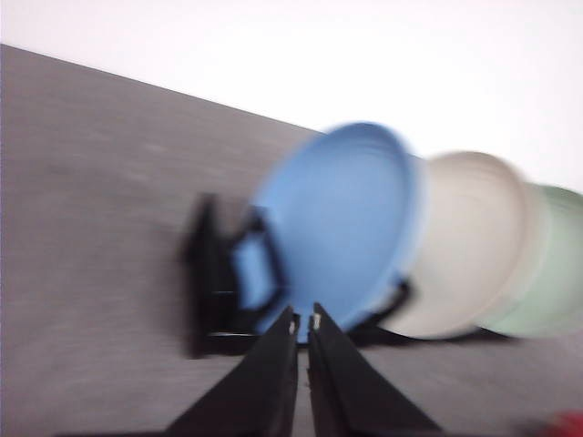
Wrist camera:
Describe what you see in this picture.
A blurry view shows blue, cream and pale green plates standing in a black rack on a grey surface, with dark gripper fingers at the bottom and part of something red in the lower right corner.

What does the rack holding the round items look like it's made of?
It looks like it's made of black plastic or coated metal.

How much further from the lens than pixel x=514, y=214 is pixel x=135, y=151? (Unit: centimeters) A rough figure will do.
9 cm

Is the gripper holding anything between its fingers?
No, there is nothing between the gripper's fingers.

